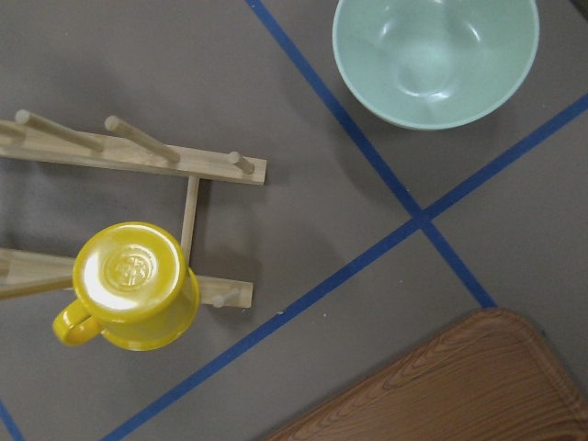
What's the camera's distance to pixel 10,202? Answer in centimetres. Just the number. 38.8
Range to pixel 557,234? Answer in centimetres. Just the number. 32.1
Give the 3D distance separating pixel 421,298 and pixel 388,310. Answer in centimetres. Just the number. 2.8
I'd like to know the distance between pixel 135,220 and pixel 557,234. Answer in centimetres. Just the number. 34.0
